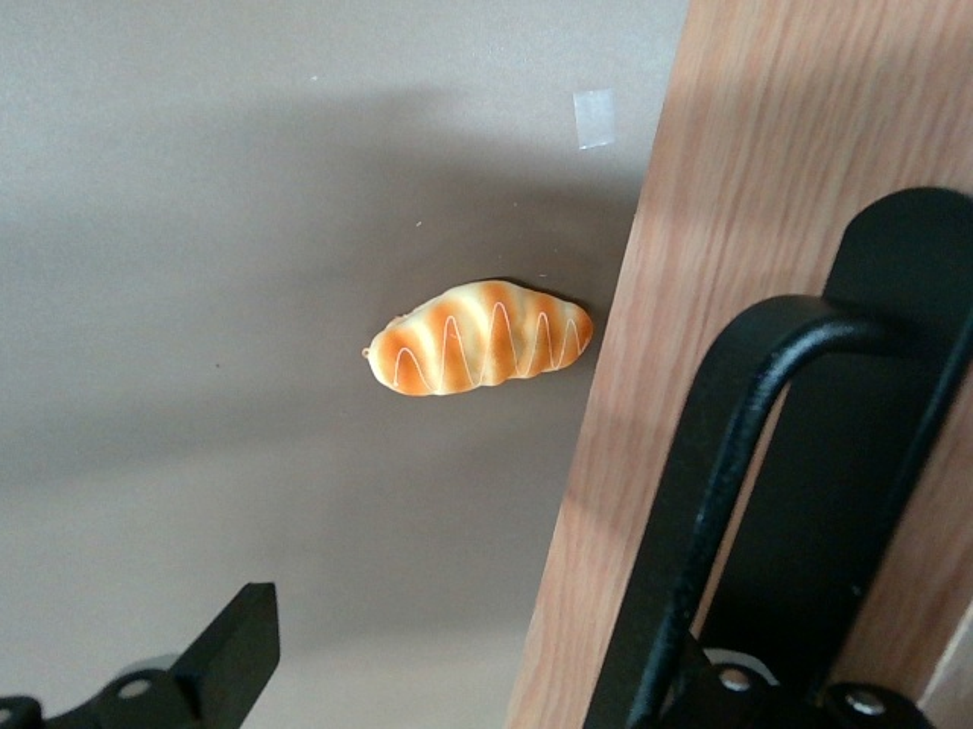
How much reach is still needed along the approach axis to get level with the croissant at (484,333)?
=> 17.2 cm.
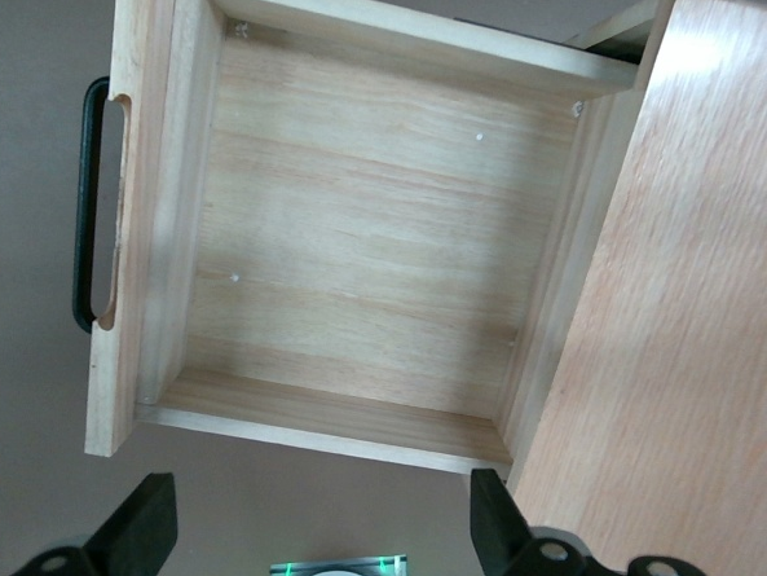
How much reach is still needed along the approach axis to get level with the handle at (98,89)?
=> 16.4 cm.
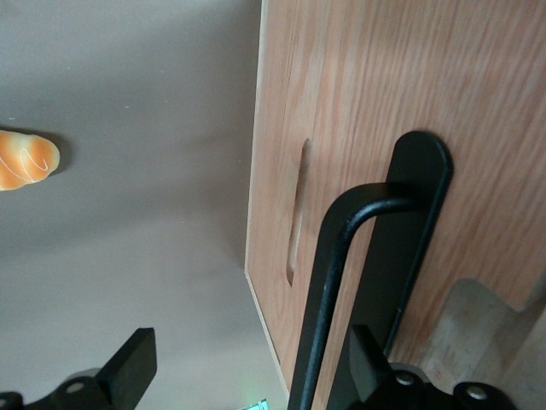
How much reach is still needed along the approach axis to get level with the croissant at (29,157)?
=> 14.3 cm.
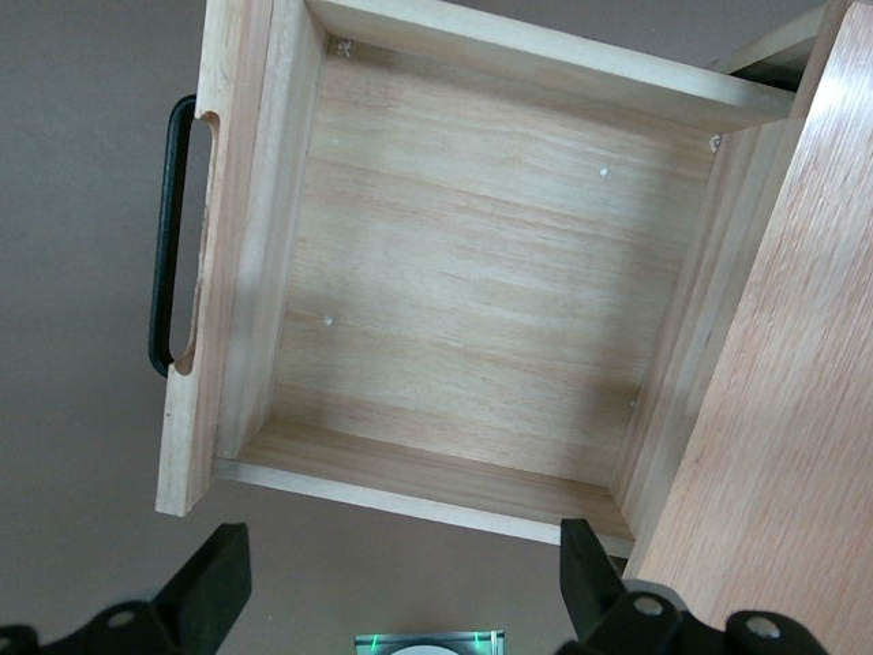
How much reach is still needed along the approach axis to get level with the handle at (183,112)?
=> 15.1 cm.
